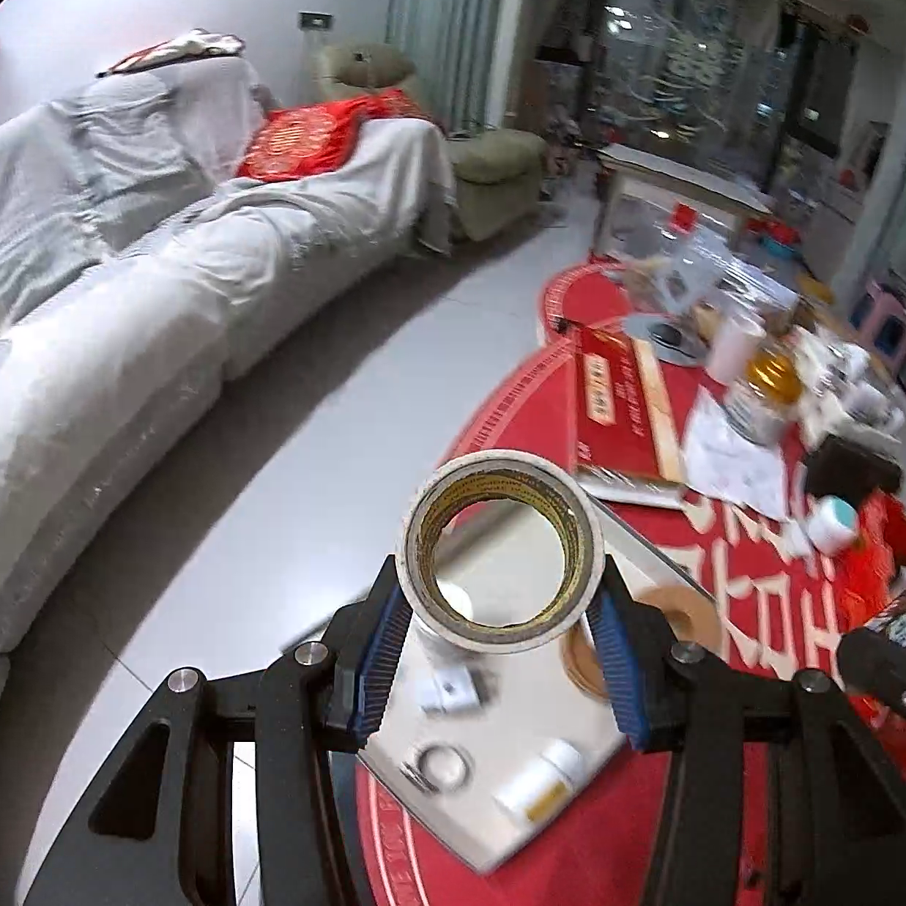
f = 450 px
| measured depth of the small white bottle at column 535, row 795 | 22.3 cm |
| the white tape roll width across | 4.5 cm |
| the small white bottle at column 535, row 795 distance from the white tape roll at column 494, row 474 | 23.8 cm |
